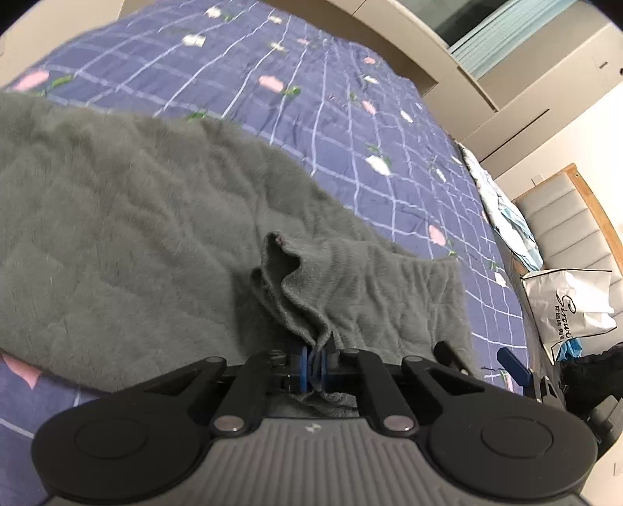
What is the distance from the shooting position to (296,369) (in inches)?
4.09

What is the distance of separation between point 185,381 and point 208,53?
18.11 inches

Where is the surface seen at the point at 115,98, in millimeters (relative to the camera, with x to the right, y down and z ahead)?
(-200, -172, 199)

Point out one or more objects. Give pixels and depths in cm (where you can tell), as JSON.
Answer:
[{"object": "large grey-green plush towel", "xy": [129, 218], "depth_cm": 14.9}, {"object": "white shopping bag", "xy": [569, 308]}]

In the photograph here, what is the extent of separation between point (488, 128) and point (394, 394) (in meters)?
2.16

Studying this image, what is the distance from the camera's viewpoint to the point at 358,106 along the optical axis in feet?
1.78

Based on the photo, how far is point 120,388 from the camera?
0.12 m

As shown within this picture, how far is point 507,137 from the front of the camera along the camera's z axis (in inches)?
62.47

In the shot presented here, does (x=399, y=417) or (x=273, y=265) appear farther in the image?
(x=273, y=265)

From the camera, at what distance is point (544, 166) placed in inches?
61.10

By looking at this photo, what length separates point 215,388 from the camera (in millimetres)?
81

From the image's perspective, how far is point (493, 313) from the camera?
17.10 inches

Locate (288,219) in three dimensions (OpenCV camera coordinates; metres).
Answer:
(-0.020, -0.040, 0.227)

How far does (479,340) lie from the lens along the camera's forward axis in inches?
13.76

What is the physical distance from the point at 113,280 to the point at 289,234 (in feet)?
0.43

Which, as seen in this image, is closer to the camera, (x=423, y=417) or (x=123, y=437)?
(x=123, y=437)

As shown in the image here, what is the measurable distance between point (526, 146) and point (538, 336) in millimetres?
1723

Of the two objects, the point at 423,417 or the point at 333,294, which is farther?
the point at 333,294
